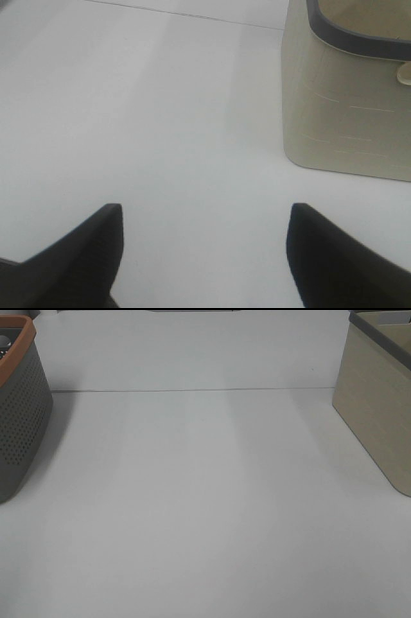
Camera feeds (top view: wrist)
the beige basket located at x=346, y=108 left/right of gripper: right
